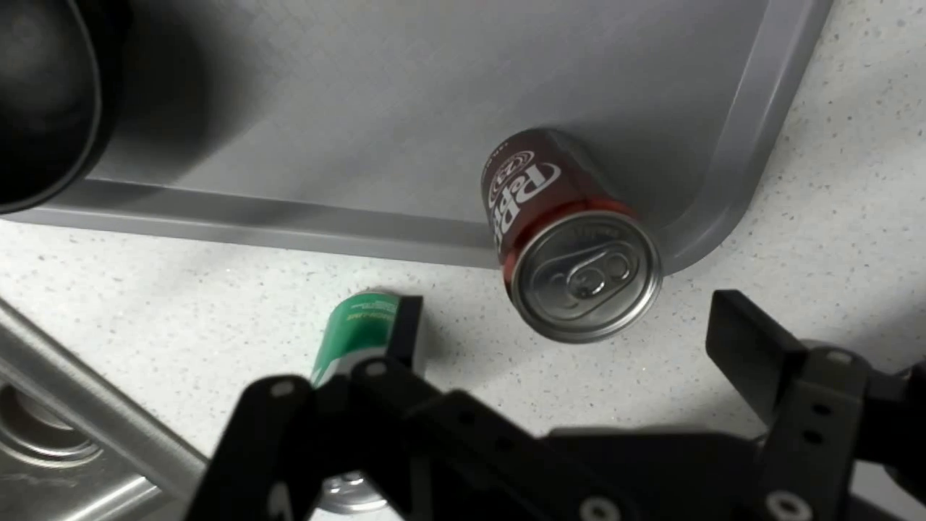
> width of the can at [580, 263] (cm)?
~4.8cm
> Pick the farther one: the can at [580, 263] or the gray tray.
the gray tray
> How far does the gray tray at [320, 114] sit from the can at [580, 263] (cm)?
~14.9cm
